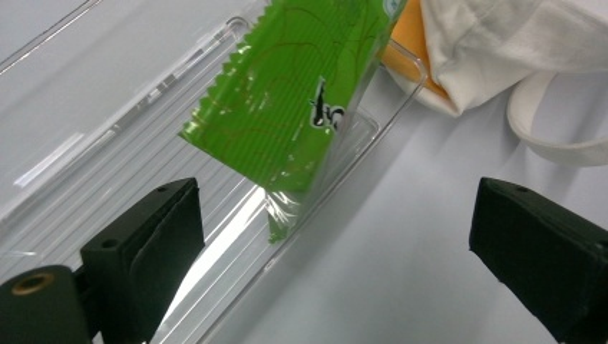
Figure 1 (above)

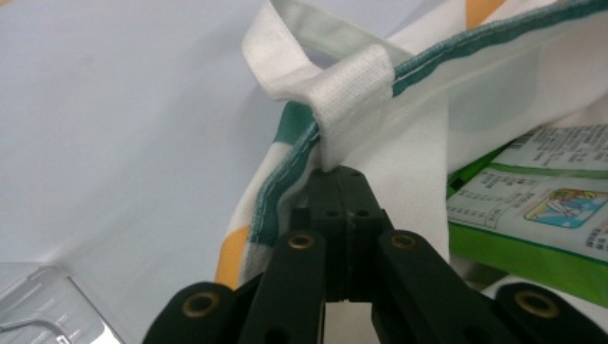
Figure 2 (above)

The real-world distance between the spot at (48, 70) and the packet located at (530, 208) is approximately twenty-seven centimetres.
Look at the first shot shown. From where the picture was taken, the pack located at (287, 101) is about eight centimetres away.
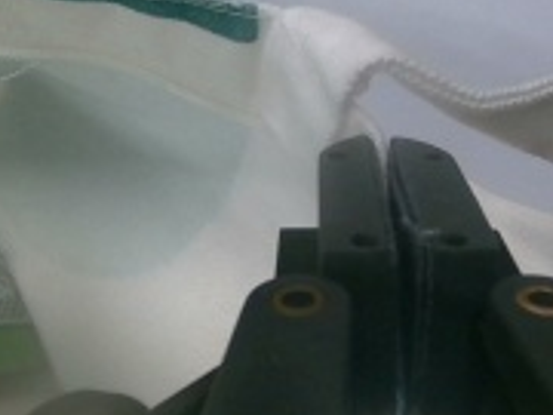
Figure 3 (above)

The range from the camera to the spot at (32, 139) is twenty-three centimetres.
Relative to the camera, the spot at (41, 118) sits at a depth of twenty-three centimetres.
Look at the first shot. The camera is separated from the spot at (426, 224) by twenty-one centimetres.
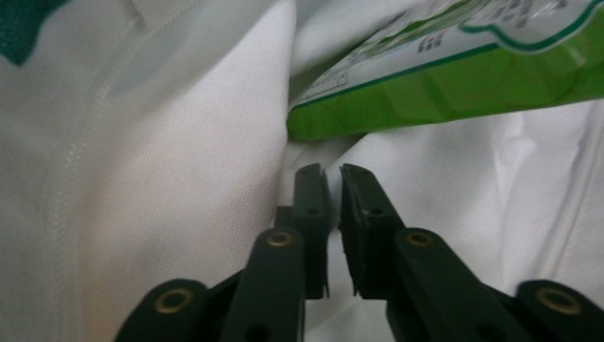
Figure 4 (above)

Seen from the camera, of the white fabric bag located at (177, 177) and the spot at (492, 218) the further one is the spot at (492, 218).
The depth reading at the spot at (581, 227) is eighteen centimetres.
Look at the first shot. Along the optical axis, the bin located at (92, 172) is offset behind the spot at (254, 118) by fourteen centimetres.
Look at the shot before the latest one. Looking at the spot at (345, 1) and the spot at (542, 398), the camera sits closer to the spot at (542, 398).
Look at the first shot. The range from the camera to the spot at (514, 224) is eight centimetres.
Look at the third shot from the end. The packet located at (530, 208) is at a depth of thirteen centimetres.
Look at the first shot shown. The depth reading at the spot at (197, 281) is nineteen centimetres.
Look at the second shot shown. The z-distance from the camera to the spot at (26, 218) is sixteen centimetres.
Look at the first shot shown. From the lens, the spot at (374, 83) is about twenty-four centimetres away.
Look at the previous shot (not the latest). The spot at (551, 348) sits six centimetres from the camera.
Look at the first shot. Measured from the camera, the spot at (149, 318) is seven centimetres away.
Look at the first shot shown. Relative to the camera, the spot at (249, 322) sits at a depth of nineteen centimetres.
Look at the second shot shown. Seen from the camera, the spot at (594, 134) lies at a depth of sixteen centimetres.
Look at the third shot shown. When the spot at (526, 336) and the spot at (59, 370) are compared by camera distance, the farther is the spot at (59, 370).
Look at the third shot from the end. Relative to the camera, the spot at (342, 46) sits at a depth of nineteen centimetres.
